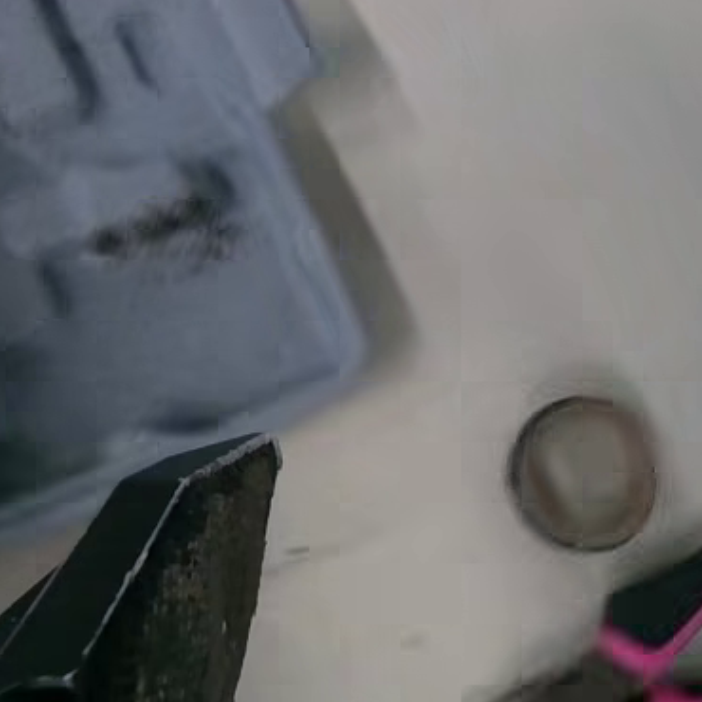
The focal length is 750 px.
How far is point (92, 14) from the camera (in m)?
0.21
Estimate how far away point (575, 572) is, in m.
0.21
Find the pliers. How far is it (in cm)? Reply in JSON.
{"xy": [668, 697], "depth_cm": 19.8}
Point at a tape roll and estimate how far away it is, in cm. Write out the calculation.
Position in the image: (583, 471)
Endpoints: (572, 397), (591, 553)
Span in the image = √((591 - 572)² + (553 - 397)²) = 157 px
Real span ≈ 4.5 cm
Depth = focal length × real span / span in the image = 750 × 4.5 / 157 = 21.5 cm
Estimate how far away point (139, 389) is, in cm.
19.2
